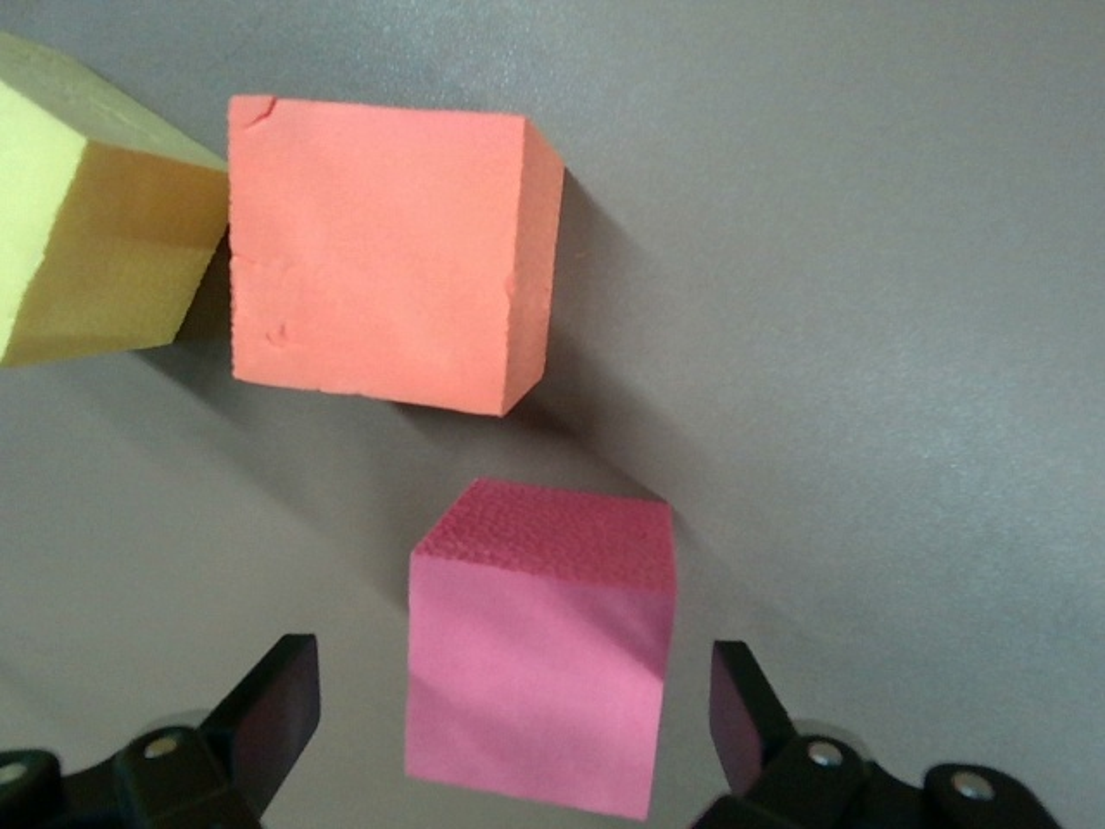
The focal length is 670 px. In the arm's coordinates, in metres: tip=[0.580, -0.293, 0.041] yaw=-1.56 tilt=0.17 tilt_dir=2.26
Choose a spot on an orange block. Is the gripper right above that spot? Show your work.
Orange block: at (389, 259)
Spot straight below the gripper: (515, 674)
Error right in the picture: about -0.021 m
Error up in the picture: about 0.099 m
Picture right, in the arm's axes = (cos(yaw), sin(yaw)) = (cos(-1.56), sin(-1.56)) = (0.011, -1.000)
Picture up, in the arm's axes = (-sin(yaw), cos(yaw)) = (1.000, 0.011)
Move = error right * picture right + error up * picture up = -0.021 * (0.011, -1.000) + 0.099 * (1.000, 0.011) = (0.099, 0.022) m
Goal = tip + move = (0.580, -0.293) + (0.099, 0.022) = (0.679, -0.271) m
Length of the move = sqrt(0.099^2 + 0.022^2) = 0.101 m
Lined up (within 0.02 m)? 0.101 >= 0.02, so no
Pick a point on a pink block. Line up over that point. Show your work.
Pink block: at (539, 667)
Spot straight below the gripper: (515, 674)
Error right in the picture: about 0.008 m
Error up in the picture: about 0.010 m
Picture right, in the arm's axes = (cos(yaw), sin(yaw)) = (cos(-1.56), sin(-1.56)) = (0.011, -1.000)
Picture up, in the arm's axes = (-sin(yaw), cos(yaw)) = (1.000, 0.011)
Move = error right * picture right + error up * picture up = 0.008 * (0.011, -1.000) + 0.010 * (1.000, 0.011) = (0.010, -0.008) m
Goal = tip + move = (0.580, -0.293) + (0.010, -0.008) = (0.590, -0.301) m
Length of the move = sqrt(0.010^2 + (-0.008)^2) = 0.013 m
Lined up to begin with (within 0.02 m)? 0.013 < 0.02, so yes
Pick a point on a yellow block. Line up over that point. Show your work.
Yellow block: at (78, 242)
Spot straight below the gripper: (515, 674)
Error right in the picture: about -0.100 m
Error up in the picture: about 0.106 m
Picture right, in the arm's axes = (cos(yaw), sin(yaw)) = (cos(-1.56), sin(-1.56)) = (0.011, -1.000)
Picture up, in the arm's axes = (-sin(yaw), cos(yaw)) = (1.000, 0.011)
Move = error right * picture right + error up * picture up = -0.100 * (0.011, -1.000) + 0.106 * (1.000, 0.011) = (0.105, 0.101) m
Goal = tip + move = (0.580, -0.293) + (0.105, 0.101) = (0.685, -0.192) m
Length of the move = sqrt(0.105^2 + 0.101^2) = 0.146 m
Lined up to begin with (within 0.02 m)? 0.146 >= 0.02, so no
